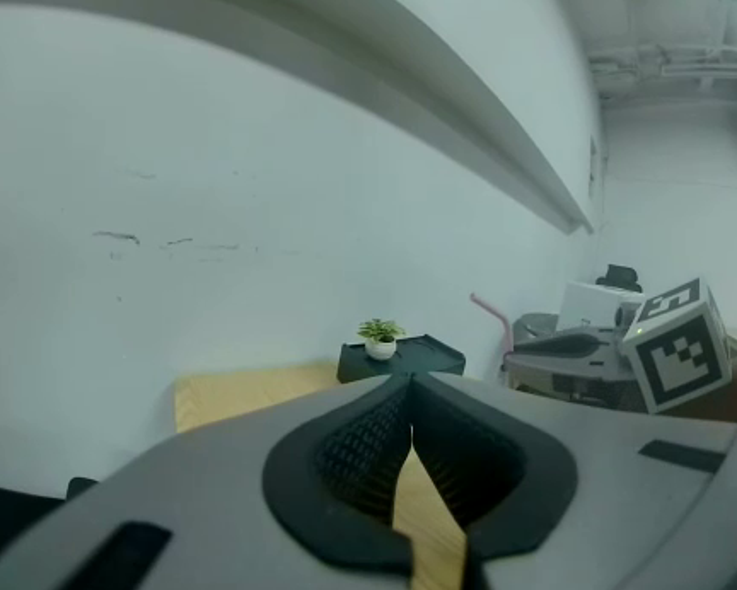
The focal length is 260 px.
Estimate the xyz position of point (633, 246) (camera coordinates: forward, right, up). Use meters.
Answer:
(1.780, 2.663, 0.391)

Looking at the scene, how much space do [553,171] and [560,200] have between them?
1.937 ft

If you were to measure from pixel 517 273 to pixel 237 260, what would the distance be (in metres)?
1.262

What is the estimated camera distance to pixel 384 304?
0.686 meters

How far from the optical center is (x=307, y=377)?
0.533 meters

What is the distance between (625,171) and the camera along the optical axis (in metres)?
1.711

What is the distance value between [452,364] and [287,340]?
356mm

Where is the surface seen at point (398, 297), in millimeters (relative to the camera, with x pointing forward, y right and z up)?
(711, 82, -8)

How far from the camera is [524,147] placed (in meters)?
0.766

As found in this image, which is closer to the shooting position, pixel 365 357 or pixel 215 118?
pixel 215 118

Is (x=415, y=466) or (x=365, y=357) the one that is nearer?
(x=415, y=466)

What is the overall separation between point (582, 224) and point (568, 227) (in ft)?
0.938

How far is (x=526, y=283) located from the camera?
4.305 feet

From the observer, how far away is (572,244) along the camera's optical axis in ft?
6.182

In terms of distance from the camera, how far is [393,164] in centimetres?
58.1

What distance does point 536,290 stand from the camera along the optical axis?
146.9 cm

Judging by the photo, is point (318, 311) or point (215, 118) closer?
point (215, 118)
